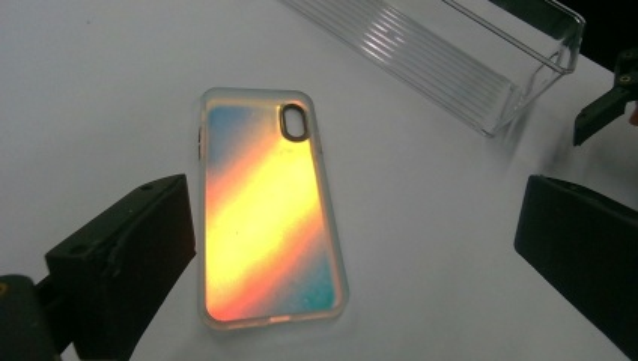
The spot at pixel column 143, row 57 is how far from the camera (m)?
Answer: 0.224 m
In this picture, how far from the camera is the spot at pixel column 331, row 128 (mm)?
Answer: 233 mm
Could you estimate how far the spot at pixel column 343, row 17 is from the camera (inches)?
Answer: 11.8 in
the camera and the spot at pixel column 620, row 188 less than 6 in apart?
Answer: no
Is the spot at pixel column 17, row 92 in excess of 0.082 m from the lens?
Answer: yes
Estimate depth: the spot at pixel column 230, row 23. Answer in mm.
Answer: 263 mm
